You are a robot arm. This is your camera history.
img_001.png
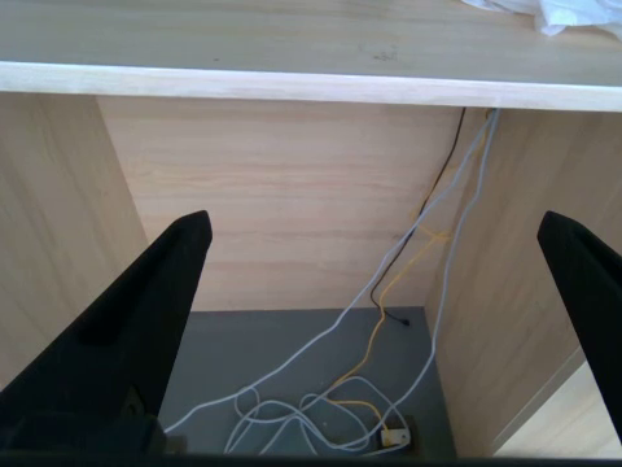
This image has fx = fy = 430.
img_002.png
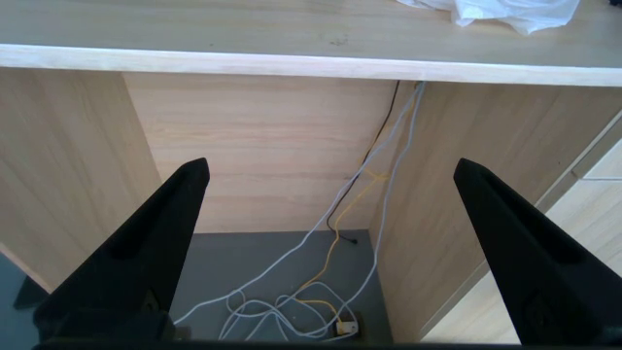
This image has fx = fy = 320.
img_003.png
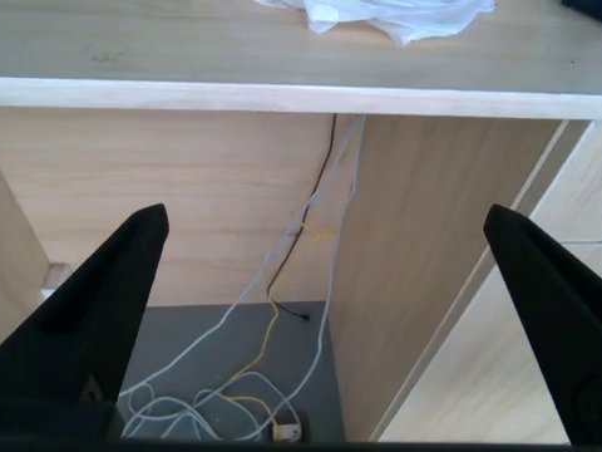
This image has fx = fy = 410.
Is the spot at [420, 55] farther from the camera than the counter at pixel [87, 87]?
yep

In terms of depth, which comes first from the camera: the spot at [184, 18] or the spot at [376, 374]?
the spot at [184, 18]

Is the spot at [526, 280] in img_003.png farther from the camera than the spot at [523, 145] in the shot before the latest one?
nope

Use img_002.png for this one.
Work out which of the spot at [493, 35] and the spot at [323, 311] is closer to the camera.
the spot at [493, 35]

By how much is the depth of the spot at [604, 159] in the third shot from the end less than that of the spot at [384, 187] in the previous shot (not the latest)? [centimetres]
57.8 cm

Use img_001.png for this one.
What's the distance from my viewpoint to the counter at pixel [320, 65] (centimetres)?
around 27.2 cm

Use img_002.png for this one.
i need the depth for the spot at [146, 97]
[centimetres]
around 79.9 cm

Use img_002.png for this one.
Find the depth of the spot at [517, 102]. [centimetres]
around 50.3 cm

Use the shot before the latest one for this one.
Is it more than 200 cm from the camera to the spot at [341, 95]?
nope

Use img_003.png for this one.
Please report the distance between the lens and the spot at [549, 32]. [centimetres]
around 33.6 cm

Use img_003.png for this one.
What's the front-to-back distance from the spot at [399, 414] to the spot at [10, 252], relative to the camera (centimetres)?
around 18.9 cm

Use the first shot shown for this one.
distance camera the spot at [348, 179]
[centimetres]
around 92.3 cm

